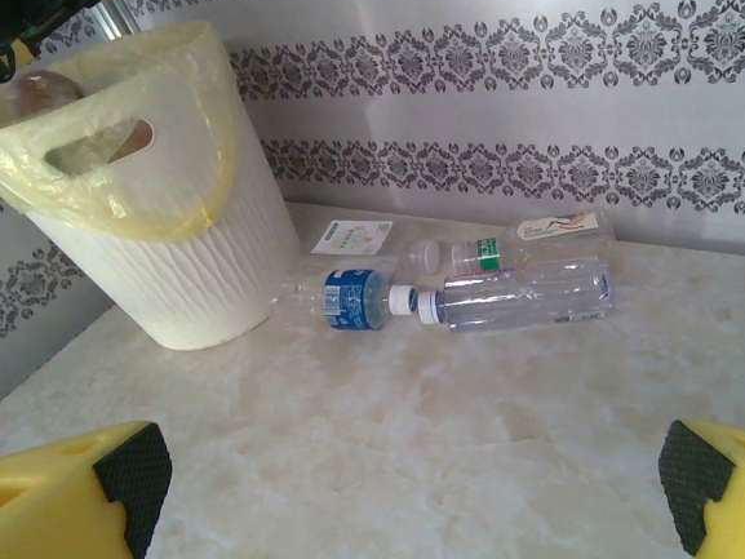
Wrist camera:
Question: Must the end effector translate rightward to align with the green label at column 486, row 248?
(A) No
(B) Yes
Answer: B

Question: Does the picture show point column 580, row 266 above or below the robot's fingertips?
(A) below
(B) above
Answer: B

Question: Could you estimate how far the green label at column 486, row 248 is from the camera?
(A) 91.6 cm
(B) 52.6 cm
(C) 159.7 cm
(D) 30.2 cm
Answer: B

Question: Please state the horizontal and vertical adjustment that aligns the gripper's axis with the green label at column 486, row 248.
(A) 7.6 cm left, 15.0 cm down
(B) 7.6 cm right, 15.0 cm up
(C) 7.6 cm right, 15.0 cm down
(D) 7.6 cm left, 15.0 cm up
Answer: C

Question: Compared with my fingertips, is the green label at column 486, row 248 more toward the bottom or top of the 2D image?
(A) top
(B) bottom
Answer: A

